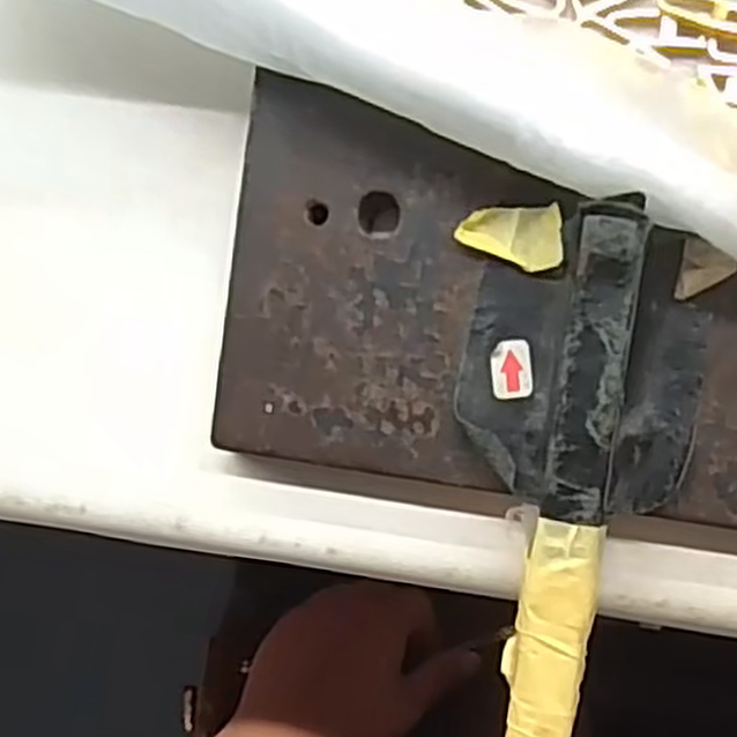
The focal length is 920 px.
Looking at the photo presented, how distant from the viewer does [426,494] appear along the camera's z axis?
218 mm

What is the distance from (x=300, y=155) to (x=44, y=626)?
1.79 metres

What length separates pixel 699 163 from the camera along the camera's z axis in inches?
7.20

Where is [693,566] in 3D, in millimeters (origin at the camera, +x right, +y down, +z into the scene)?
(78, 47, 208)

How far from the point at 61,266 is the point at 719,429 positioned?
172 millimetres

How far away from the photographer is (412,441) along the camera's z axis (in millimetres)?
218

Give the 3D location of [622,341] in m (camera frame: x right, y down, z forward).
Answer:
(0.051, -0.005, 0.184)

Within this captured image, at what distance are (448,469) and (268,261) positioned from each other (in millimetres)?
66

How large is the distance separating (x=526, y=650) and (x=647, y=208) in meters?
0.10

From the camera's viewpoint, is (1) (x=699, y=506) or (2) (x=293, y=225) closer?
(1) (x=699, y=506)

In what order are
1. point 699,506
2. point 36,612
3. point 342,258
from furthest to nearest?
1. point 36,612
2. point 342,258
3. point 699,506

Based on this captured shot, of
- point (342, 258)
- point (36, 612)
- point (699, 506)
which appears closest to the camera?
point (699, 506)

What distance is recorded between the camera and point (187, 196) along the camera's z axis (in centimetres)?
25.4

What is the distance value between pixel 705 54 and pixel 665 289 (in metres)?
0.05

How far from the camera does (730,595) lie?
20.4cm

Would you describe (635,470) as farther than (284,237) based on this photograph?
No

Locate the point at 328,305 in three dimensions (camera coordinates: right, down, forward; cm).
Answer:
(-0.8, -1.4, 22.7)

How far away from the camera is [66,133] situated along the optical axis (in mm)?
263

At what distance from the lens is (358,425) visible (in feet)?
0.73

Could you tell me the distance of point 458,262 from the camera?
0.22 meters

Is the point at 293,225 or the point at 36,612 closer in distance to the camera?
the point at 293,225

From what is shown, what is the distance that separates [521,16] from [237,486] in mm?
129

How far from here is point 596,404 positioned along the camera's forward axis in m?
0.18
